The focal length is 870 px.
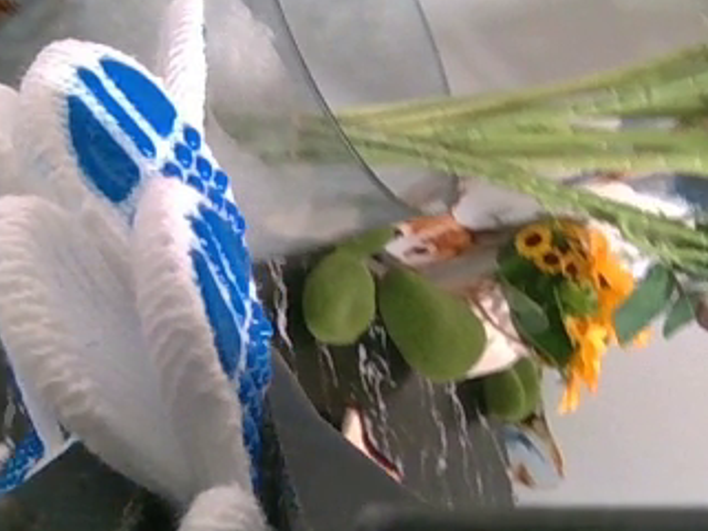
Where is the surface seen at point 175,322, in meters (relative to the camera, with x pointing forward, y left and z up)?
(0.089, 0.019, -0.006)

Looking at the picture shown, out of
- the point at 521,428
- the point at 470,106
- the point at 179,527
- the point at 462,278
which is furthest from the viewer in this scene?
the point at 521,428

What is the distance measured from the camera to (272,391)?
11.5cm

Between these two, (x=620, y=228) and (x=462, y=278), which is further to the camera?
(x=462, y=278)

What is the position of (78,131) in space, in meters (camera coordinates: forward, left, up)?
(0.096, 0.032, 0.015)

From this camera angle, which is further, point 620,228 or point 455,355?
point 455,355

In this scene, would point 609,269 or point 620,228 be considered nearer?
point 620,228

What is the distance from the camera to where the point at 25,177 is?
9.6 cm

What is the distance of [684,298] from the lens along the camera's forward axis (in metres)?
0.426

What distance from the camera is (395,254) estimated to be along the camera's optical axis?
0.746 m

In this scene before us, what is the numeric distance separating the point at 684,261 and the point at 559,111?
0.084 m

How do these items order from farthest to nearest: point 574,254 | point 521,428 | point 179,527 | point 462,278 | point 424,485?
point 521,428, point 462,278, point 574,254, point 424,485, point 179,527

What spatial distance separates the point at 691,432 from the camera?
0.849 meters

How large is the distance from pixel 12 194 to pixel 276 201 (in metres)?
0.231

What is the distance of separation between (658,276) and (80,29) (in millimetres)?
271

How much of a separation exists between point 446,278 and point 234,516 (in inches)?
27.16

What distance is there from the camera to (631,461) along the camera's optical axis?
2.848ft

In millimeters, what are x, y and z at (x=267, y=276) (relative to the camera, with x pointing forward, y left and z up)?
(541, 55, -7)

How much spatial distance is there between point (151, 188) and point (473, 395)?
739mm

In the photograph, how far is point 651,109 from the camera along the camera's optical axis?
383 millimetres

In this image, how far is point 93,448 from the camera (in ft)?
0.276

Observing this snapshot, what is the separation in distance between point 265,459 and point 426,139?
299mm

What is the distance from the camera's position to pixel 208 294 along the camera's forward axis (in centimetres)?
9.3
